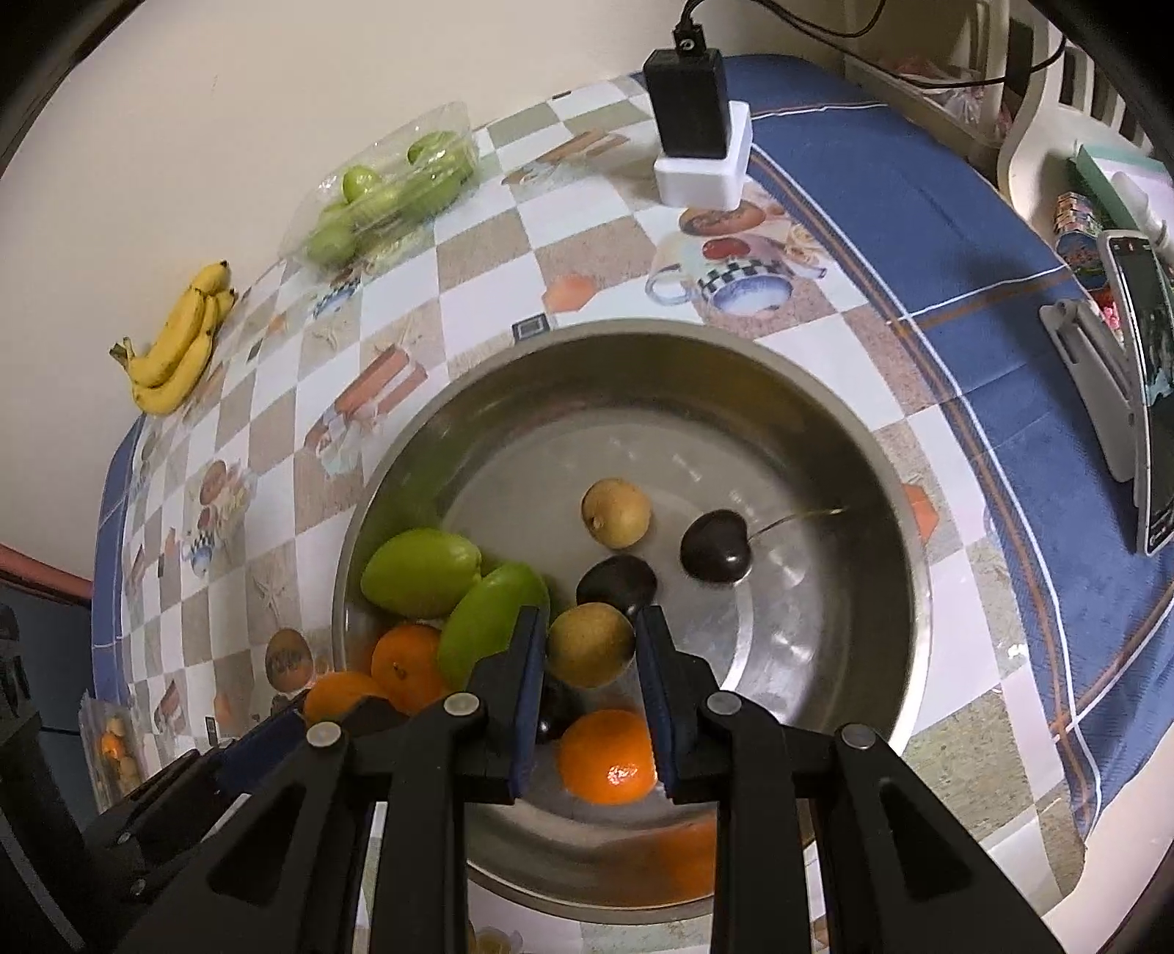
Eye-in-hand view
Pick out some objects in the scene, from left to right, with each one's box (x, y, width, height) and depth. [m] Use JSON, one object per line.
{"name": "clear plastic fruit container", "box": [280, 102, 198, 170], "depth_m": 0.258}
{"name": "green fruit", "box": [305, 216, 52, 51], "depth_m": 0.278}
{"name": "metal bowl", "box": [333, 321, 597, 602], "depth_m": 0.146}
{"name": "green fruit", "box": [342, 165, 40, 38], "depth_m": 0.303}
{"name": "green fruit", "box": [347, 182, 57, 47], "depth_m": 0.260}
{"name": "green fruit", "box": [360, 528, 121, 91], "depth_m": 0.171}
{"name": "green fruit", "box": [402, 170, 69, 52], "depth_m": 0.272}
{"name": "green fruit", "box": [406, 131, 53, 34], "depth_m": 0.291}
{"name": "green fruit", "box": [437, 562, 112, 126], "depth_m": 0.154}
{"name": "dark cherry", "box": [536, 674, 47, 70], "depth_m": 0.157}
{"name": "dark cherry", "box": [576, 554, 82, 68], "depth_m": 0.155}
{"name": "white plug adapter", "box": [654, 101, 98, 110], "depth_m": 0.202}
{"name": "dark cherry", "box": [680, 509, 71, 75], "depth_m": 0.152}

